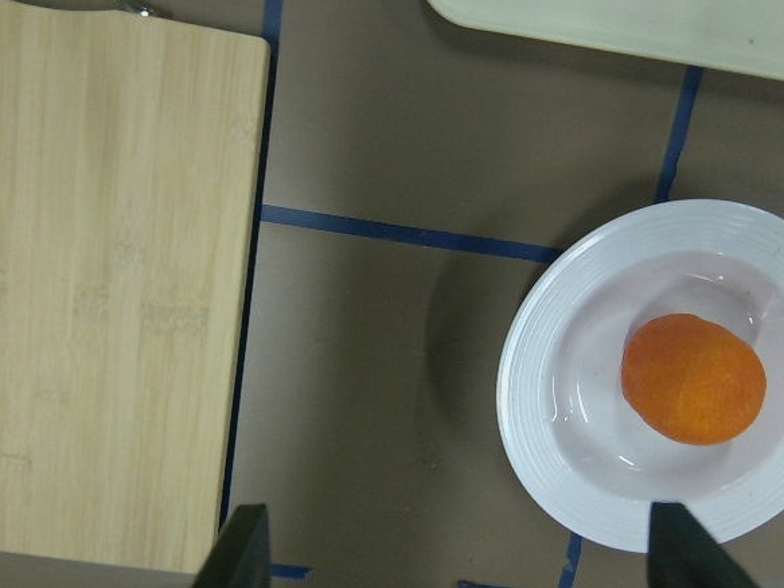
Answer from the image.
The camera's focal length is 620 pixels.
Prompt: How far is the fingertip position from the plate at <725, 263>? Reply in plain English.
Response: Estimated at 27.8 cm.

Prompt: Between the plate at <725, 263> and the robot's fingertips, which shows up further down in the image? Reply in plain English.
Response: In the image, the robot's fingertips appear further down.

